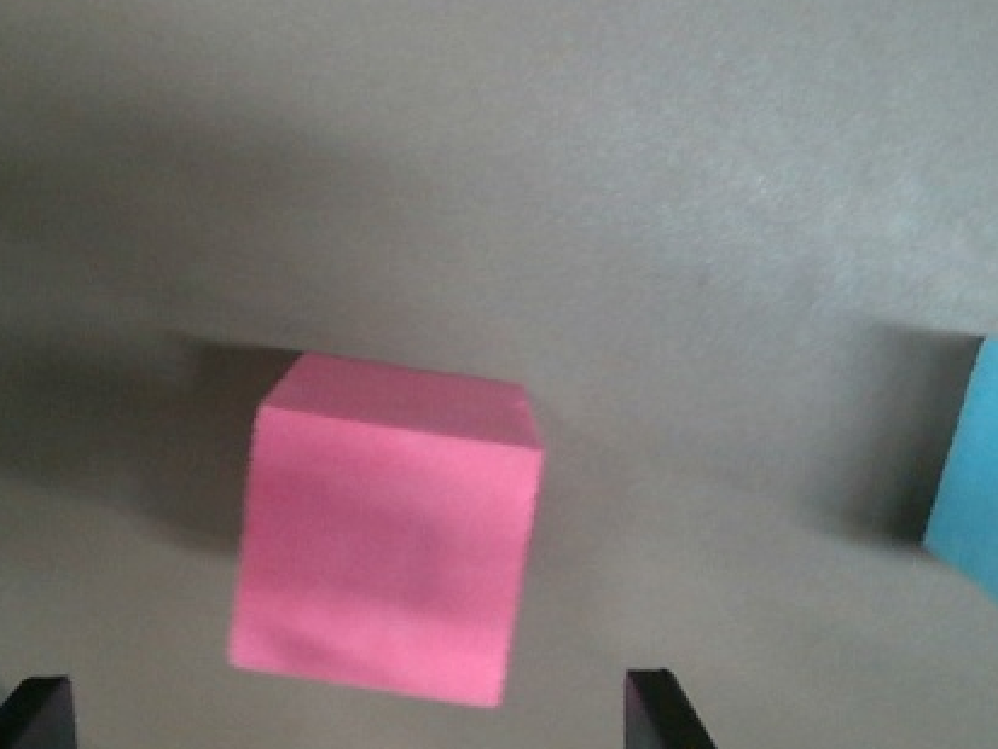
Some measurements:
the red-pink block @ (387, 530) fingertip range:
4 cm
